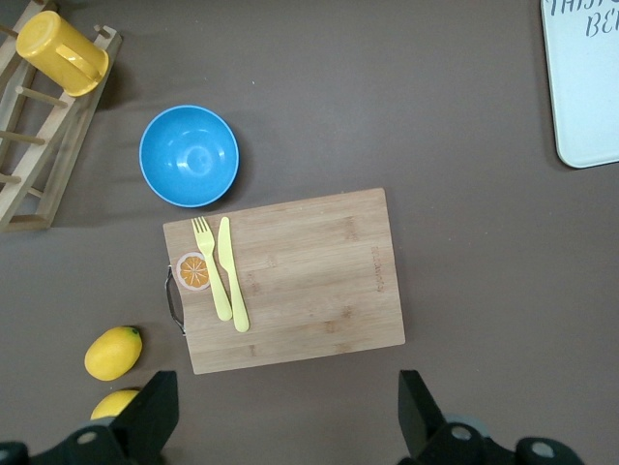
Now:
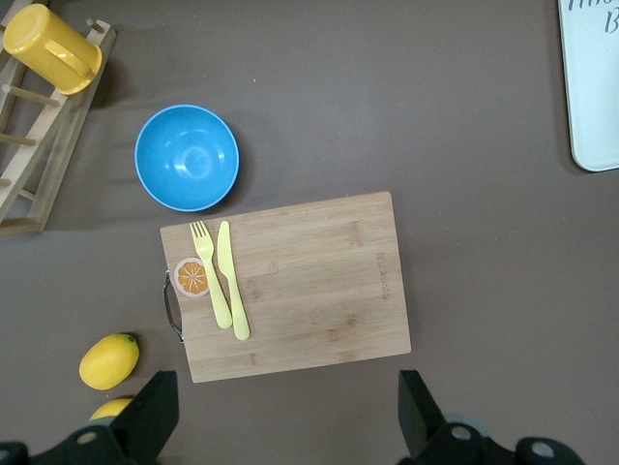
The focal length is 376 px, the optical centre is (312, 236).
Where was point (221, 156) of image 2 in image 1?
[221, 154]
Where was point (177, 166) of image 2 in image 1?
[179, 164]
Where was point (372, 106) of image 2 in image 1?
[366, 106]
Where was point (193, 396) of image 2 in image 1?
[195, 388]
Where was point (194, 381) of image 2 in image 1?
[196, 372]
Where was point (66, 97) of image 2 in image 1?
[74, 98]
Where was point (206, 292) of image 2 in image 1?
[207, 285]
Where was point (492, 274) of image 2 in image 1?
[483, 267]
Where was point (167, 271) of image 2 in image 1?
[170, 266]
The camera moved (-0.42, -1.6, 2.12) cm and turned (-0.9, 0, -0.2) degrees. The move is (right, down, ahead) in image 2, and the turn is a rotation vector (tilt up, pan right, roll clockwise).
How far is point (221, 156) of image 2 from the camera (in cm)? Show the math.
In image 1: (221, 154)
Lens distortion: small
Corrected for the turn = (221, 154) rotated by (0.9, 0, 0.2) degrees = (221, 147)
Disparity in y = 147 - 156 = -9 px, too small to triangulate
Estimated depth ≈ 51.0 cm
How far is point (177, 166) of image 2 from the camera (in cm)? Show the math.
In image 1: (179, 164)
Lens distortion: small
Corrected for the turn = (179, 164) rotated by (0.9, 0, 0.2) degrees = (179, 157)
Disparity in y = 157 - 166 = -9 px, too small to triangulate
Estimated depth ≈ 51.3 cm
